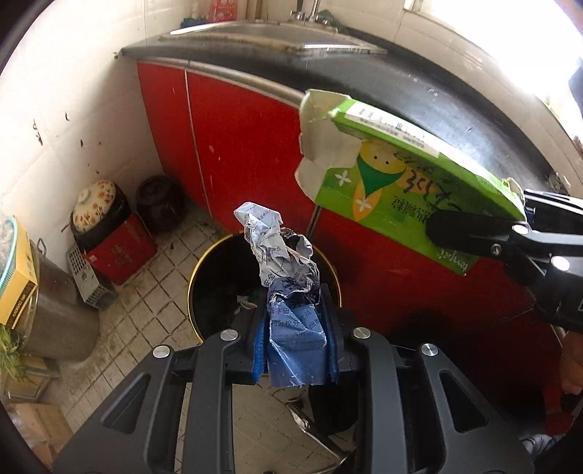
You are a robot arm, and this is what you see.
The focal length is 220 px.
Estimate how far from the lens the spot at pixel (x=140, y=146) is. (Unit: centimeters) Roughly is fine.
71 centimeters
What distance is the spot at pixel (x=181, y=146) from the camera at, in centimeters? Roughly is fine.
60 centimeters
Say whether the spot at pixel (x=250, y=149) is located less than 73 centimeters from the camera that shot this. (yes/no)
Yes
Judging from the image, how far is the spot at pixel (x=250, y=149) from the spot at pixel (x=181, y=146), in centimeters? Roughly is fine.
36 centimeters
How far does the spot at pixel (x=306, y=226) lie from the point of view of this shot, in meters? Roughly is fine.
0.45 meters
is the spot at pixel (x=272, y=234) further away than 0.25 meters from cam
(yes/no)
No
